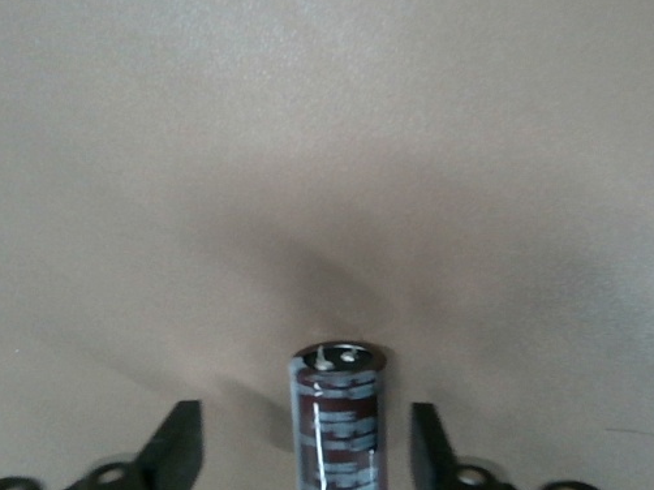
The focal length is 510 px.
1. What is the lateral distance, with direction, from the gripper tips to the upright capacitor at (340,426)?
1.2 centimetres right
